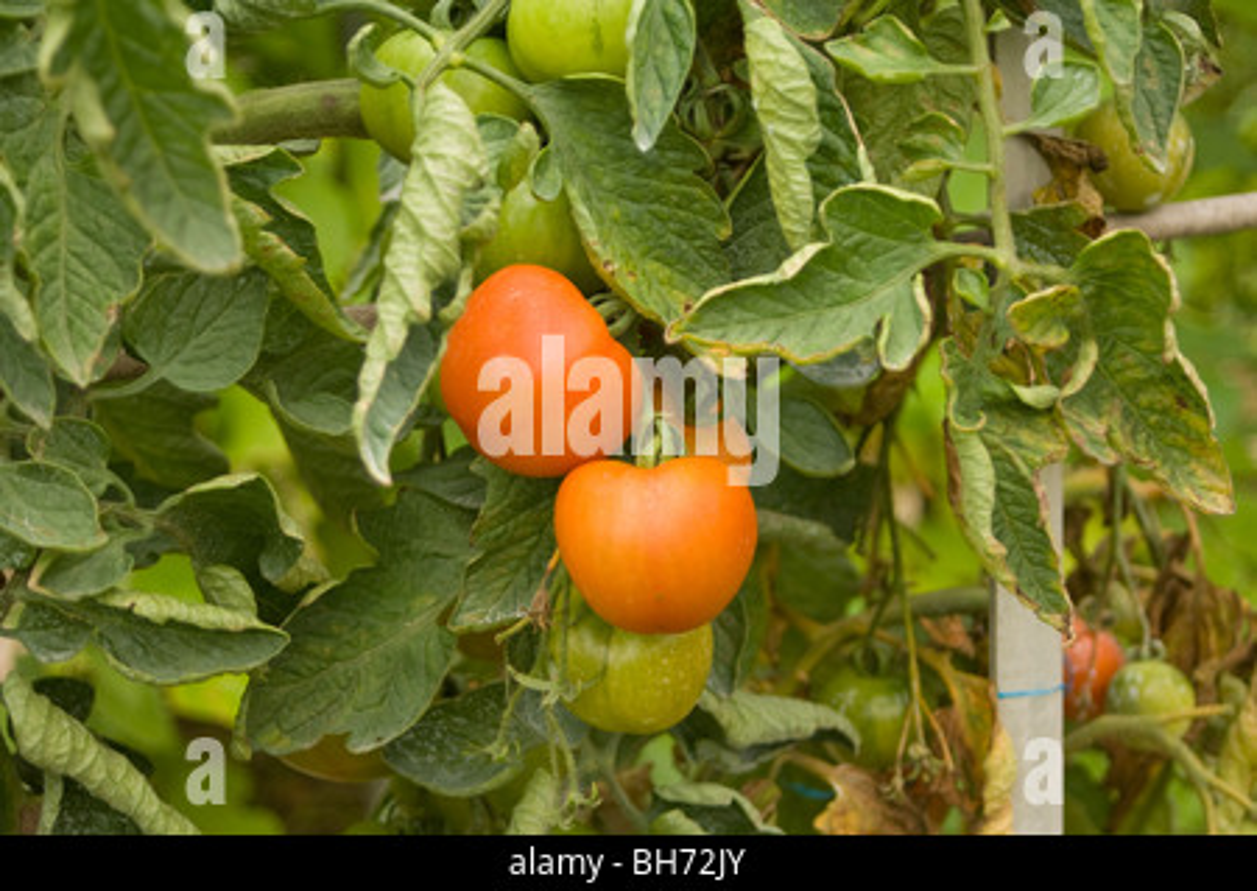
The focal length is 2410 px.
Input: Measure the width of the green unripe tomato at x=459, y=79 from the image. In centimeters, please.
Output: 5.7
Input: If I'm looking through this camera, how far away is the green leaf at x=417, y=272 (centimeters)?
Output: 76.1
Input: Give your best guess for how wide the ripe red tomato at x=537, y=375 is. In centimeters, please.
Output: 7.1
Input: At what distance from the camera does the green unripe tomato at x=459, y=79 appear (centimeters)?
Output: 86.9
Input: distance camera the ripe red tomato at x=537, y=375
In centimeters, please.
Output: 82.2
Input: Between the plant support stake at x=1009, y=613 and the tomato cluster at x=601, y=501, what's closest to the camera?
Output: tomato cluster
